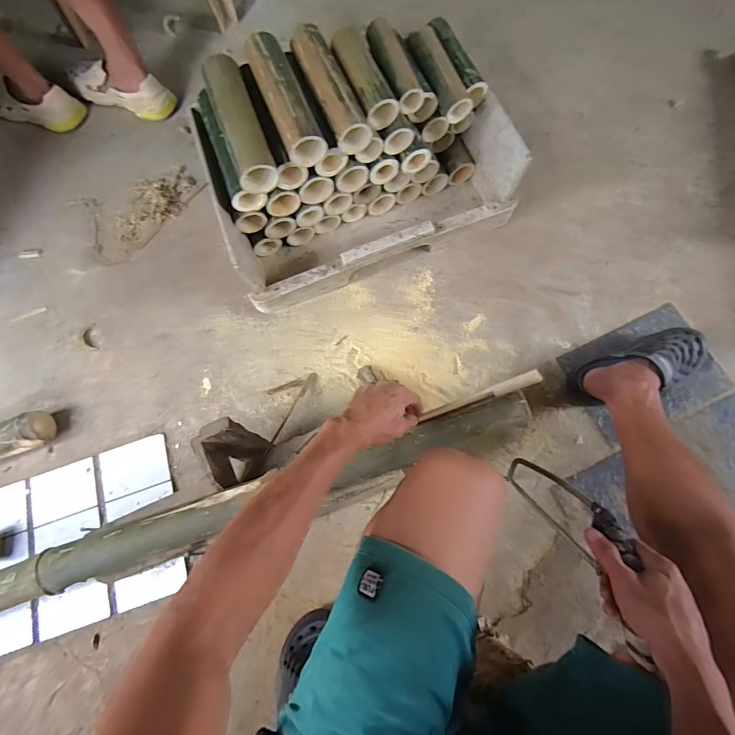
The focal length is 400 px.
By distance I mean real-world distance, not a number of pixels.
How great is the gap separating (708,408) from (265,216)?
970 mm

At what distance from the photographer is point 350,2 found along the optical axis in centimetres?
110.5

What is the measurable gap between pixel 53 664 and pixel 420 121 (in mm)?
1222

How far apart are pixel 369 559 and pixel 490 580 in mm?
425

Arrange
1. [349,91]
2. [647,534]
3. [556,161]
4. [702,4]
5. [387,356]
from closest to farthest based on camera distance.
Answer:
[647,534], [349,91], [387,356], [556,161], [702,4]

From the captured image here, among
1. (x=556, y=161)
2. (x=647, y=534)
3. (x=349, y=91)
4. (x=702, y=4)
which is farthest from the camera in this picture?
(x=702, y=4)

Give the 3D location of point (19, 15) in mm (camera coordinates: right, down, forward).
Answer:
(-941, -952, 1092)

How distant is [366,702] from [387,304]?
2.255ft

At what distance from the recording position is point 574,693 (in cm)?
41.4

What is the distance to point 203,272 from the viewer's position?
0.915m

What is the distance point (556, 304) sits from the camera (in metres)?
0.903

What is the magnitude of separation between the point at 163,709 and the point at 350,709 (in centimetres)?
19.1

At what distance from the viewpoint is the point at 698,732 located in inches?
13.30

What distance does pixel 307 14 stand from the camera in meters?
1.112

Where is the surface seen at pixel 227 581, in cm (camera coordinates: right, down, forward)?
(-11.5, 17.6, 33.2)

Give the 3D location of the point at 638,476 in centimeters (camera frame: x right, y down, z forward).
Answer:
(39.2, 15.8, 58.4)

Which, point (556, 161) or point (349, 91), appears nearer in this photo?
point (349, 91)

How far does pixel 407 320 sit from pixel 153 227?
2.073 feet

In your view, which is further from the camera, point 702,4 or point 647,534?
point 702,4

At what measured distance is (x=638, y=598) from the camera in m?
0.400

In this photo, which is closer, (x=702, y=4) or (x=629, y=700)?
(x=629, y=700)

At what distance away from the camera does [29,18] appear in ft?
3.581

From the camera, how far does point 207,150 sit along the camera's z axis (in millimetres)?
773
